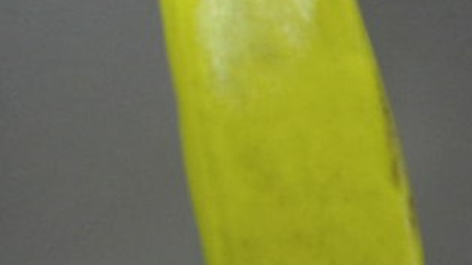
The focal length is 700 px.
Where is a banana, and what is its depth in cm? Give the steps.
Pixel: (295, 165)
Endpoints: (182, 140), (386, 100)
Size in the image = √((386 - 182)² + (140 - 100)²) = 208 px
Real size ≈ 3.9 cm
Depth = focal length · real size / size in the image = 700 · 3.9 / 208 = 13.1 cm
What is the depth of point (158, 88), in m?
0.428
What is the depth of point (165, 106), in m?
0.425
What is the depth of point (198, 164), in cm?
12.6
